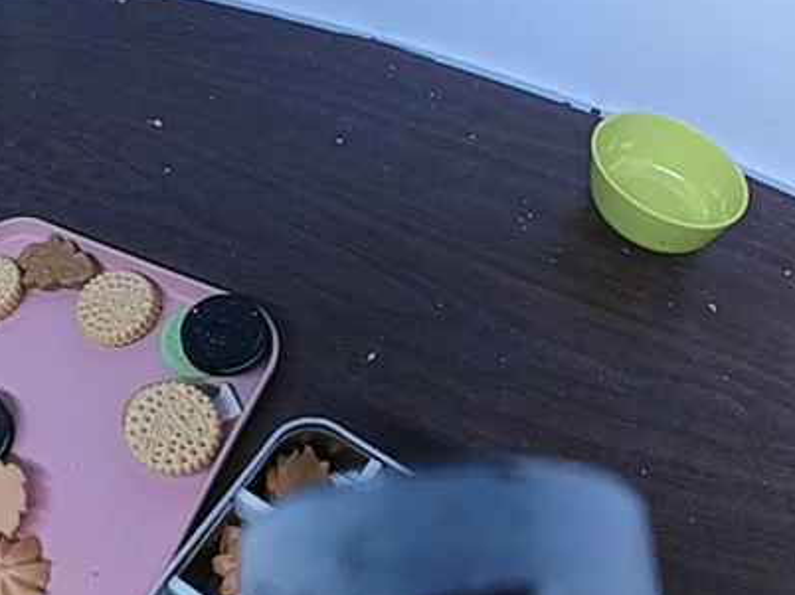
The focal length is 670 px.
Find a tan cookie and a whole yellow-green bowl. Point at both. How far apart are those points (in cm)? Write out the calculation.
Tan cookie: pixel (121, 303), depth ≈ 34.2 cm
Whole yellow-green bowl: pixel (671, 190), depth ≈ 46.2 cm
Gap in the image plane ≈ 35.1 cm
Depth gap = 46.2 - 34.2 = 12.0 cm
Distance = √(gap in the image plane² + depth gap²) = √(35.1² + 12.0²) = 37.1 cm
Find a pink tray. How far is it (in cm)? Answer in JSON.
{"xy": [111, 520], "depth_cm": 28.0}
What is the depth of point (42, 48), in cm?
49.9
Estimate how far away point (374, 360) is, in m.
0.360
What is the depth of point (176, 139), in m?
0.446
